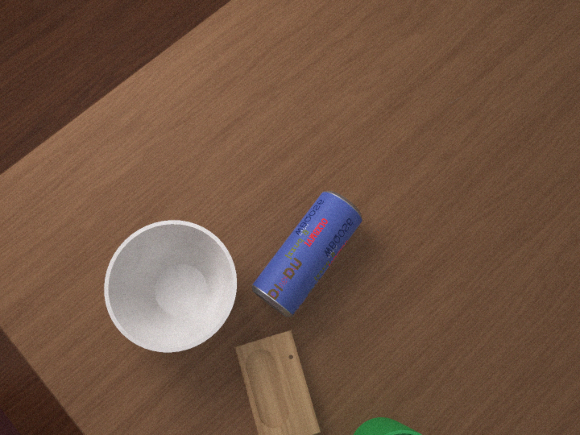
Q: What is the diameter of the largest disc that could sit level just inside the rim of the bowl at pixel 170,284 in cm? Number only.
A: 12.0
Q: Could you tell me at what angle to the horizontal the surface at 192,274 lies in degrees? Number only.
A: 0
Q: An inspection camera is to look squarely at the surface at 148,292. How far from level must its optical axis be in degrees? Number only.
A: 30
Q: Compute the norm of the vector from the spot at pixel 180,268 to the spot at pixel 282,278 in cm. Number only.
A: 12.0
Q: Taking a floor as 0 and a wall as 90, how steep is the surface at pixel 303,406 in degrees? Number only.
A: 0
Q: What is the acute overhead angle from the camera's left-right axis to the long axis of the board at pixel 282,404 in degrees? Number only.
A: 73
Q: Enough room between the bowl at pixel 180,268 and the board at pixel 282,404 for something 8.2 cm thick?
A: no
